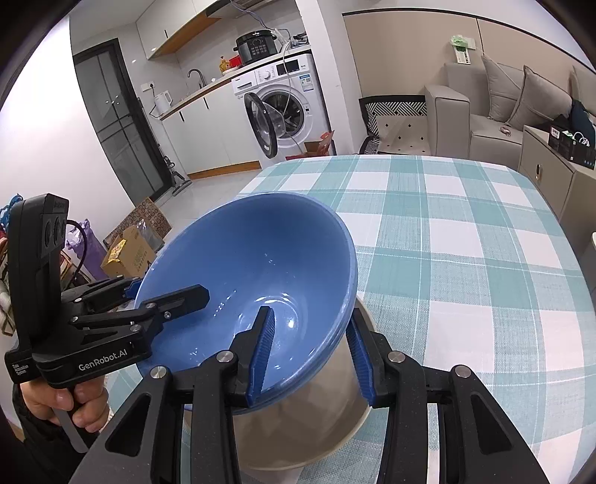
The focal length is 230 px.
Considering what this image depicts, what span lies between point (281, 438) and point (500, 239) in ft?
1.167

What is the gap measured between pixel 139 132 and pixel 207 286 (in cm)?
256.2

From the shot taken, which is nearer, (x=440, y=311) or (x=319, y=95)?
(x=440, y=311)

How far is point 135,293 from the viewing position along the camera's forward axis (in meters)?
0.156

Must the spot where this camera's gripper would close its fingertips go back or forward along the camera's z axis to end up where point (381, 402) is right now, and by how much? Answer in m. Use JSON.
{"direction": "back", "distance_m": 0.066}

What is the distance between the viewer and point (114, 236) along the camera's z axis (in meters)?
1.129

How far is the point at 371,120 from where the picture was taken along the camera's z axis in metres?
1.596

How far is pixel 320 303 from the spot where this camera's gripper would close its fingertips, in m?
0.030

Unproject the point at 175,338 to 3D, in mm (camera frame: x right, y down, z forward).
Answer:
(-108, 66, 155)

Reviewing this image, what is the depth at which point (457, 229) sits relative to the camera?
0.275 meters

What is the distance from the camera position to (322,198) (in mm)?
410

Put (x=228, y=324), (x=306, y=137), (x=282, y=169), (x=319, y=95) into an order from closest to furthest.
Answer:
(x=228, y=324) < (x=282, y=169) < (x=319, y=95) < (x=306, y=137)

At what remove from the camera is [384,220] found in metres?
0.325

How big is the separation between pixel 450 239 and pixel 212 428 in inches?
12.56

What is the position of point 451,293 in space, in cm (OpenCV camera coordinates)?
(15.7, 4.0, 21.4)

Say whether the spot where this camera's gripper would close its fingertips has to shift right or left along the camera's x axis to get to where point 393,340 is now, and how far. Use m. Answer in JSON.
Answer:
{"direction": "right", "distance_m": 0.080}

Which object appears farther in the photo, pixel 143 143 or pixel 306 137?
pixel 143 143

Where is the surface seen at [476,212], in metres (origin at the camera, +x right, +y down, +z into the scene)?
(0.268, -0.072, 0.287)

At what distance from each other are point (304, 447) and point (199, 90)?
2.216 metres

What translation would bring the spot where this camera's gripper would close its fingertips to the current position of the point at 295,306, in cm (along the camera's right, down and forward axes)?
(-1.2, 0.3, 5.4)

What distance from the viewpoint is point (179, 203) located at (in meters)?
1.919

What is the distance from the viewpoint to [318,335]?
0.472 feet

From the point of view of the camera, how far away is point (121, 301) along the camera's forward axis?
5.73 inches

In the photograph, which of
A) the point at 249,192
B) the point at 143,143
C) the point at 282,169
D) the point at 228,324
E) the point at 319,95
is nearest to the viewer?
the point at 228,324

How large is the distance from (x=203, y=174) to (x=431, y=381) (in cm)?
261.8

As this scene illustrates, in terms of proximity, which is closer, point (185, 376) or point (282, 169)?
point (185, 376)

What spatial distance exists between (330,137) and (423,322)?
52.91 inches
